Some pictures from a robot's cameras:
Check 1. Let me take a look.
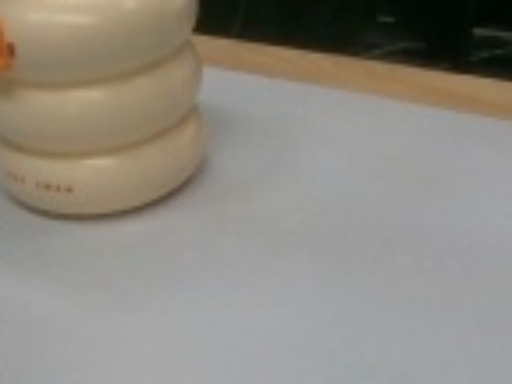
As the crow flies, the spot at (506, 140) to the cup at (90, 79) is 21 cm.
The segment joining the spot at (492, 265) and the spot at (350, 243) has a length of 6 cm.
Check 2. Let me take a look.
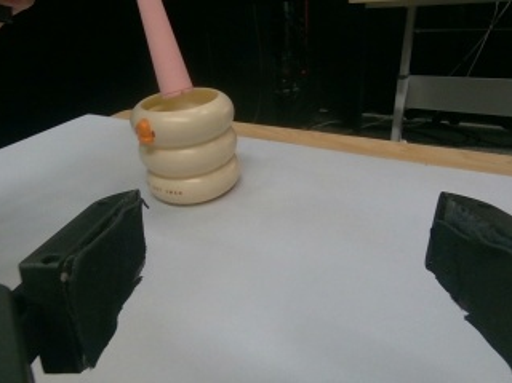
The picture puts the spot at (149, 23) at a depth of 29 cm.
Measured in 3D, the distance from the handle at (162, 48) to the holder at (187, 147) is 9 cm.
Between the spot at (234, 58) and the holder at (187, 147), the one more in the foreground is the holder at (187, 147).
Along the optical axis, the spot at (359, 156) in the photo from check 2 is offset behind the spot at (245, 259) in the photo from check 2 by 14 cm.
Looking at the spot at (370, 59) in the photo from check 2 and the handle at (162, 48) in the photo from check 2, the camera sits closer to the handle at (162, 48) in the photo from check 2.
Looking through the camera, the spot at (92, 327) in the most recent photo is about 7 cm away.
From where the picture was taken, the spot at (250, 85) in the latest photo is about 167 cm away.
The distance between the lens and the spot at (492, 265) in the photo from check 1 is 31 cm.
